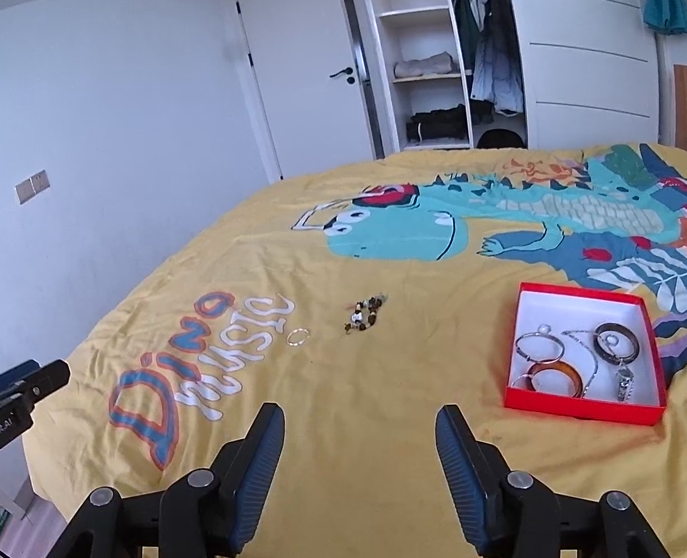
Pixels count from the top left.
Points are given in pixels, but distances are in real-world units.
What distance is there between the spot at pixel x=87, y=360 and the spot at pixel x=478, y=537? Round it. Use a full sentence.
The segment joining the spot at pixel x=87, y=360 and the spot at pixel x=478, y=537 has a length of 33 in.

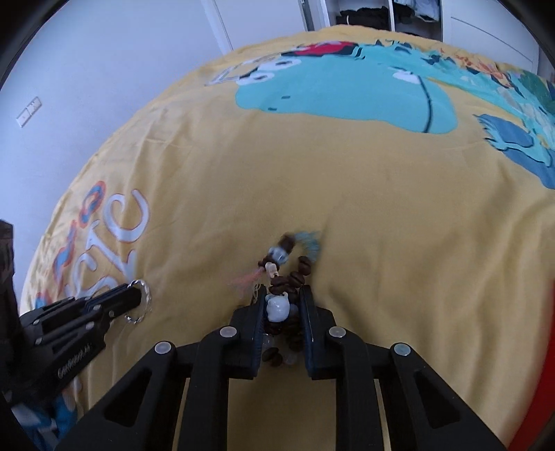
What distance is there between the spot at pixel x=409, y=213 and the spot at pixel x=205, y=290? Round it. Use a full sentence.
The segment joining the spot at pixel x=409, y=213 and the spot at pixel x=205, y=290 has a length of 6 in.

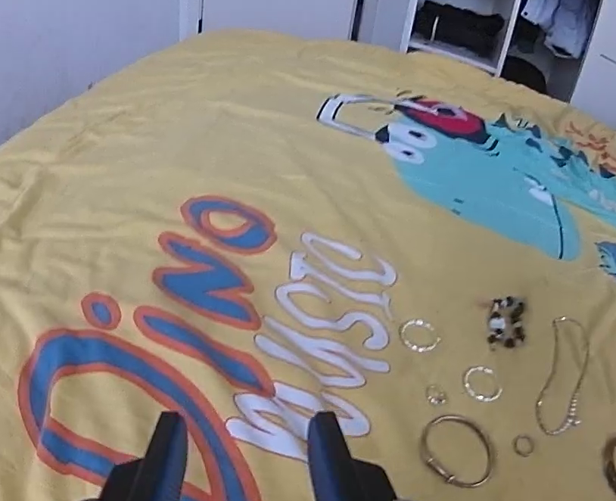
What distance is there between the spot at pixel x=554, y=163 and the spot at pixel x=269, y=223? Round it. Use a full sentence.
The segment joining the spot at pixel x=554, y=163 and the spot at pixel x=269, y=223 has a length of 26 in.

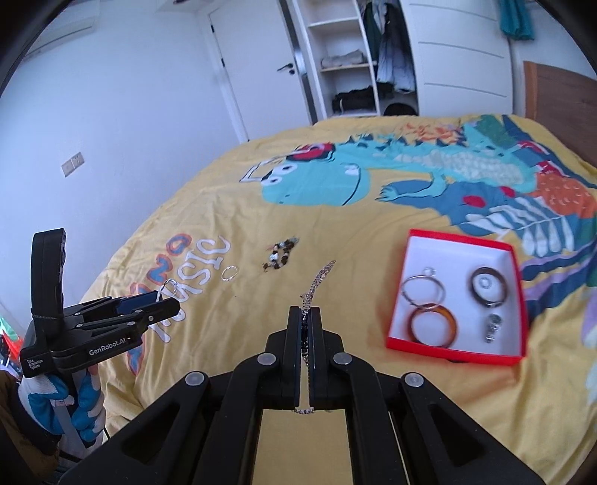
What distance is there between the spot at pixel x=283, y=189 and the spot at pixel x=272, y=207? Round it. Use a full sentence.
The segment joining the spot at pixel x=283, y=189 and the spot at pixel x=272, y=207 has a length of 4 in.

